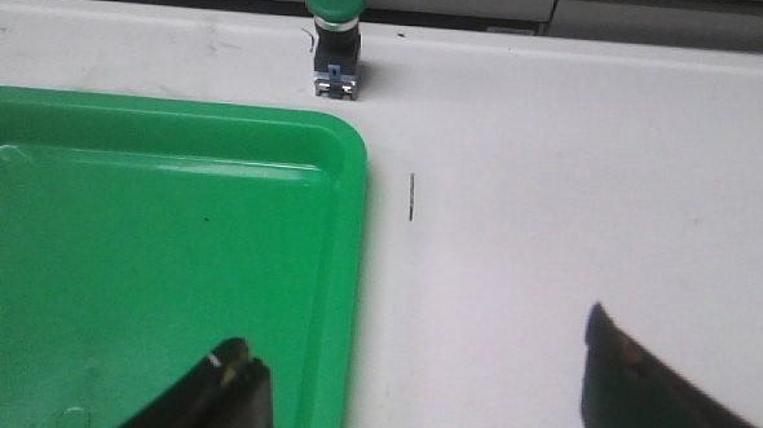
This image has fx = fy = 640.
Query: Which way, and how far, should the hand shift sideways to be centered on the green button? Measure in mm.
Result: 53 to the left
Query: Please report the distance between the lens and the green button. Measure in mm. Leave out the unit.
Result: 401
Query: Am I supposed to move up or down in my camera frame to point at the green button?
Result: up
